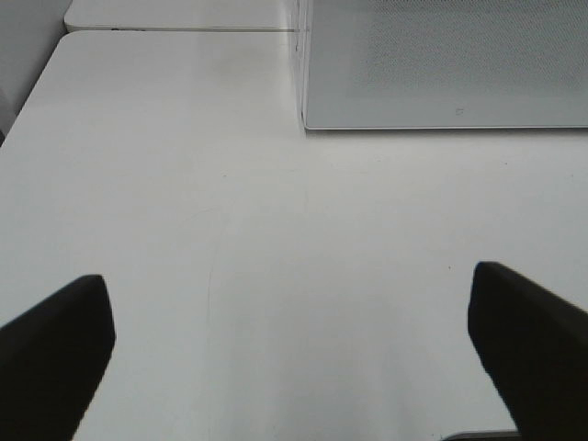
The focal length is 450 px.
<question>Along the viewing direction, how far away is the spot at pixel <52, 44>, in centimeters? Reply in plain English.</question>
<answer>The camera is separated from the spot at pixel <52, 44> by 68 cm.</answer>
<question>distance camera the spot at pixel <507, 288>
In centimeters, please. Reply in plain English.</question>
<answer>The spot at pixel <507, 288> appears at a camera distance of 10 cm.</answer>
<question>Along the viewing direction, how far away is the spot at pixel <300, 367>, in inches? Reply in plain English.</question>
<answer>Looking through the camera, the spot at pixel <300, 367> is about 14 in away.</answer>
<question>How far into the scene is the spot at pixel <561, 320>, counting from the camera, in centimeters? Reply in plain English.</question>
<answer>The camera sees the spot at pixel <561, 320> at a depth of 9 cm.</answer>
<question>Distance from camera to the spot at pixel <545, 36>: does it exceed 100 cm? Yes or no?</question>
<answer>no</answer>
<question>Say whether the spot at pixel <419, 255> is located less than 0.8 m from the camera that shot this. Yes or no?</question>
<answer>yes</answer>
